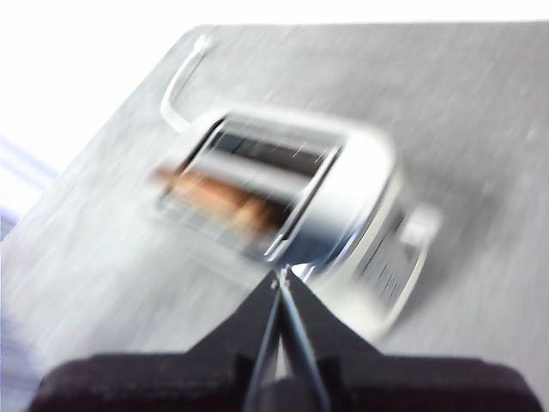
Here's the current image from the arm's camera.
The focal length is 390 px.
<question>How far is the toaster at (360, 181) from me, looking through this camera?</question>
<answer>284 millimetres, roughly.</answer>
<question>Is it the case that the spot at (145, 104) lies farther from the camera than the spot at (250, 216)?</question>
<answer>yes</answer>
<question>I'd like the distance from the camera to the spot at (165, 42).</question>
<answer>It's about 954 millimetres away.</answer>
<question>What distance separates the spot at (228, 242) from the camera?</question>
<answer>I'd estimate 313 millimetres.</answer>
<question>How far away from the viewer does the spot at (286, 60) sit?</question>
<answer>I'd estimate 724 millimetres.</answer>
